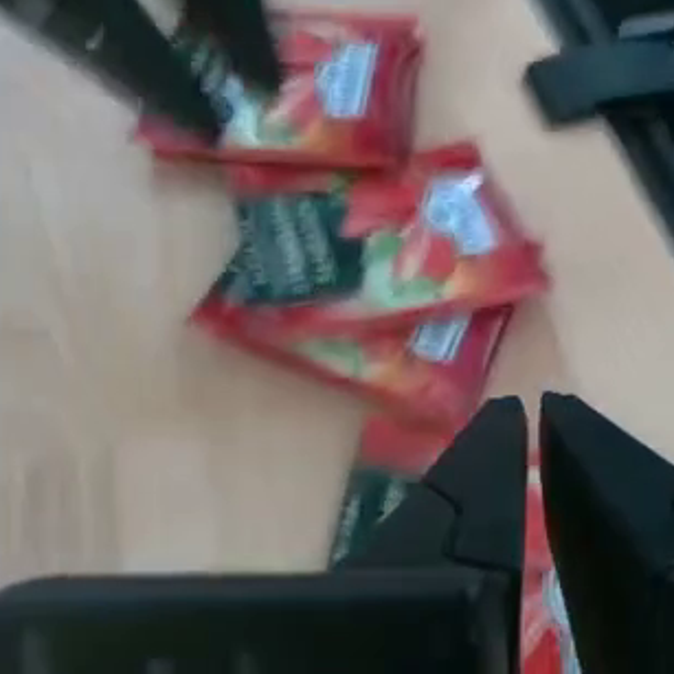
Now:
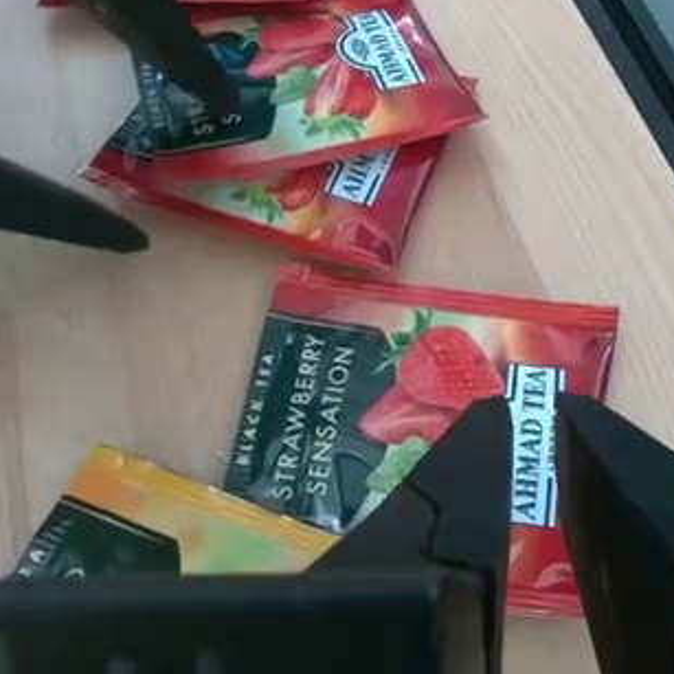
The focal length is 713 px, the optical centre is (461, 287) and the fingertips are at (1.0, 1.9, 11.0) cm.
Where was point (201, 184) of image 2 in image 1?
[296, 337]
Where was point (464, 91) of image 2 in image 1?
[532, 256]
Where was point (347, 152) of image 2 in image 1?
[428, 313]
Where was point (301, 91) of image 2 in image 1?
[388, 254]
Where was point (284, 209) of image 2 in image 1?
[369, 363]
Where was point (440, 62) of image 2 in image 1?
[511, 229]
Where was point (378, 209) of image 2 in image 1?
[455, 367]
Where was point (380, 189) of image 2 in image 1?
[458, 348]
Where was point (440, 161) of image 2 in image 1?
[510, 323]
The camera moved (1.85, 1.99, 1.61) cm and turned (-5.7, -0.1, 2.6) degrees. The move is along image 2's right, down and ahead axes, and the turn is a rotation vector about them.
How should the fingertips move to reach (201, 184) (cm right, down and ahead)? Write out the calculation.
In image 1: (296, 337)
Lens distortion: small
Corrected for the turn = (296, 337) rotated by (5.7, 0.1, -2.6) degrees = (299, 273)
Parallax in x = 299 - 201 = 98 px
Pixels from centre = 299 - 461 = -162 px
Depth = (focal length * move right - pixels from centre * move ahead) / parallax = (713 * 1.85 - (-162) * 1.61) / 98 = (1319.05 - (-260.82)) / 98 = 1579.87 / 98 = 16.1 cm
Right of the camera = (x - centre x) * depth / focal length = (201 - 461) * 16.1 / 713 = -5.9 cm
Down from the camera = (y - centre y) * depth / focal length = (184 - 287) * 16.1 / 713 = -2.3 cm
From the fingertips = (right, down, depth) - fingertips = (-5.9, -2.3, 16.1) - (1.0, 1.9, 11.0) = (-6.9, -4.2, 5.1) cm
Between the fingers? no
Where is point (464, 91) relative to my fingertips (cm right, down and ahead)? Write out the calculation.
In image 1: (532, 256)
Lens distortion: small
Corrected for the turn = (532, 256) rotated by (5.7, 0.1, -2.6) degrees = (531, 181)
Parallax in y = 181 - 91 = 90 px
Pixels from centre = 181 - 287 = -106 px
Depth = (focal length * move down - pixels from centre * move ahead) / parallax = (713 * 1.99 - (-106) * 1.61) / 90 = (1418.87 - (-170.66)) / 90 = 1589.53 / 90 = 17.7 cm
Right of the camera = (x - centre x) * depth / focal length = (464 - 461) * 17.7 / 713 = 0.1 cm
Down from the camera = (y - centre y) * depth / focal length = (91 - 287) * 17.7 / 713 = -4.9 cm
From the fingertips = (right, down, depth) - fingertips = (0.1, -4.9, 17.7) - (1.0, 1.9, 11.0) = (-0.9, -6.8, 6.7) cm
Between the fingers? no
